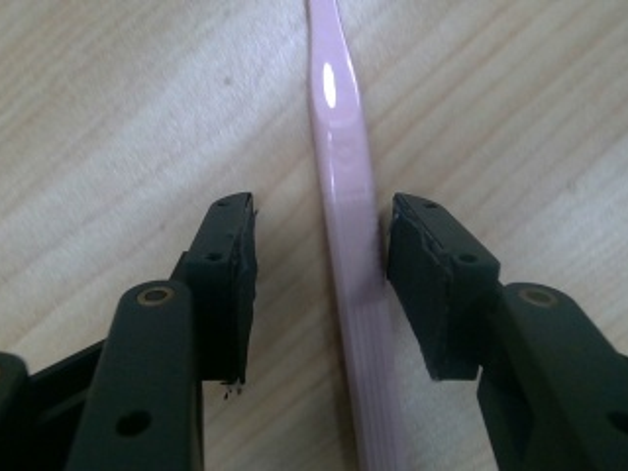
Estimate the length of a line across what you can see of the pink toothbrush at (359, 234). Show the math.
Actual size ≈ 1.2 cm
Endpoints: (329, 239), (377, 232)
Size in the image = √((377 − 329)² + (239 − 232)²) = 49 px
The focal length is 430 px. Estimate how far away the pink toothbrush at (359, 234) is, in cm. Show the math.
Depth = focal length × actual size ÷ size in the image = 430 × 1.2 ÷ 49 = 10.5 cm
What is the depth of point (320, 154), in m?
0.10
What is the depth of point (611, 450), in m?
0.05
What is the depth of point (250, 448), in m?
0.12
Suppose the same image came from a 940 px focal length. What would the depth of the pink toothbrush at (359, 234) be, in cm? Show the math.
Depth = focal length × actual size ÷ size in the image = 940 × 1.2 ÷ 49 = 23.0 cm
